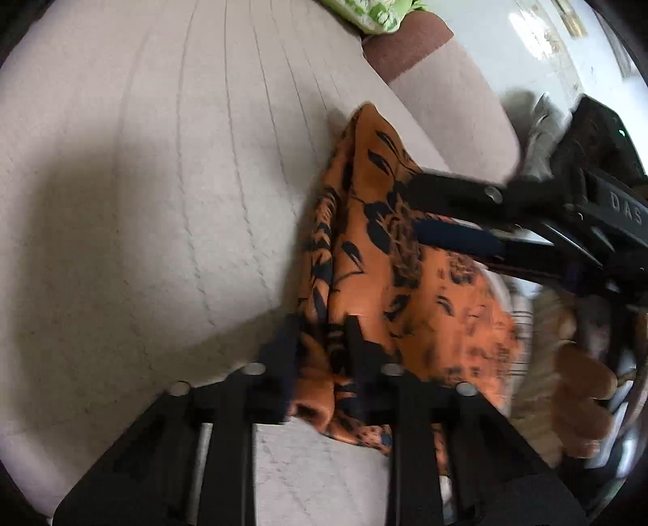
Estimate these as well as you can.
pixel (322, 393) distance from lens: 4 inches
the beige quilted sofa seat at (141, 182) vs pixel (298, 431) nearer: the beige quilted sofa seat at (141, 182)
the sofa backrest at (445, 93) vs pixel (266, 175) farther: the sofa backrest at (445, 93)
